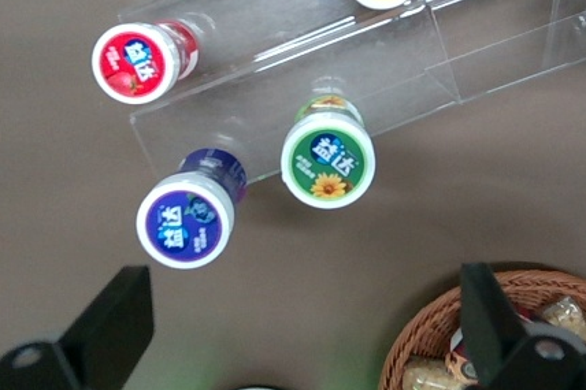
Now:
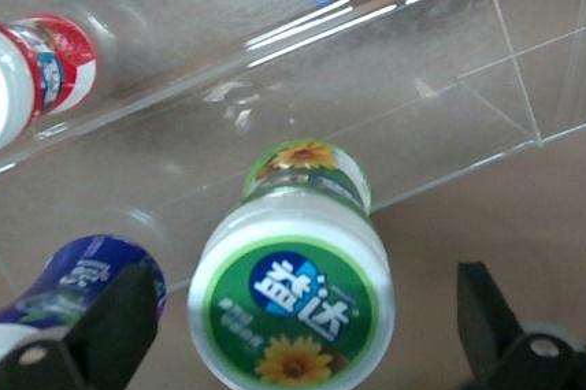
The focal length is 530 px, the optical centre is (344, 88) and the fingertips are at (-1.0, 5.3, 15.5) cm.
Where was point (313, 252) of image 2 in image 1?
[339, 134]
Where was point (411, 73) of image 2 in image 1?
[388, 60]
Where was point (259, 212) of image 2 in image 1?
[313, 118]
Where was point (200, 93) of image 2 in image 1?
[271, 69]
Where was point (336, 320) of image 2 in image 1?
[348, 166]
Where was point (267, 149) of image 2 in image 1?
[307, 101]
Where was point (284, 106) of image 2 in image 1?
[318, 77]
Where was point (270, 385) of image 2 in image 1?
[317, 197]
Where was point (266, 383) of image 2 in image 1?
[315, 196]
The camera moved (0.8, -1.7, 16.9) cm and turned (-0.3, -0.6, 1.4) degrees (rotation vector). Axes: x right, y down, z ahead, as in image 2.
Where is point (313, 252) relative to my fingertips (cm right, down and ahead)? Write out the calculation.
In image 1: (339, 134)
Lens distortion: small
Corrected for the turn = (339, 134) rotated by (0.3, 0.6, -1.4) degrees = (346, 131)
Shift in y = 131 − 252 = -121 px
Pixels from centre = 131 − 88 = 43 px
Depth = (focal length × move down − pixels from centre × move ahead) ÷ shift = (530 × (-1.7) − 43 × 16.9) ÷ (-121) = (-901 − 726.7) ÷ (-121) = -1627.7 ÷ (-121) = 13.5 cm
Right of the camera = (x − centre x) × depth ÷ focal length = (313 − 344) × 13.5 ÷ 530 = -0.8 cm
Down from the camera = (y − centre y) × depth ÷ focal length = (252 − 88) × 13.5 ÷ 530 = 4.2 cm
From the fingertips = (right, down, depth) − fingertips = (-0.8, 4.2, 13.5) − (-1.0, 5.3, 15.5) = (0.2, -1.1, -2.0) cm
If I closed now, would that point be between the fingertips? maybe
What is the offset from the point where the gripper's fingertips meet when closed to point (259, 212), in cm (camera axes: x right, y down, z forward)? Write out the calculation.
In image 1: (313, 118)
Lens distortion: small
Corrected for the turn = (313, 118) rotated by (0.3, 0.6, -1.4) degrees = (319, 116)
Shift in y = 116 − 212 = -96 px
Pixels from centre = 116 − 88 = 28 px
Depth = (focal length × move down − pixels from centre × move ahead) ÷ shift = (530 × (-1.7) − 28 × 16.9) ÷ (-96) = (-901 − 473.2) ÷ (-96) = -1374.2 ÷ (-96) = 14.3 cm
Right of the camera = (x − centre x) × depth ÷ focal length = (259 − 344) × 14.3 ÷ 530 = -2.3 cm
Down from the camera = (y − centre y) × depth ÷ focal length = (212 − 88) × 14.3 ÷ 530 = 3.3 cm
From the fingertips = (right, down, depth) − fingertips = (-2.3, 3.3, 14.3) − (-1.0, 5.3, 15.5) = (-1.3, -2.0, -1.2) cm
If I closed now, would that point be between the fingertips? no
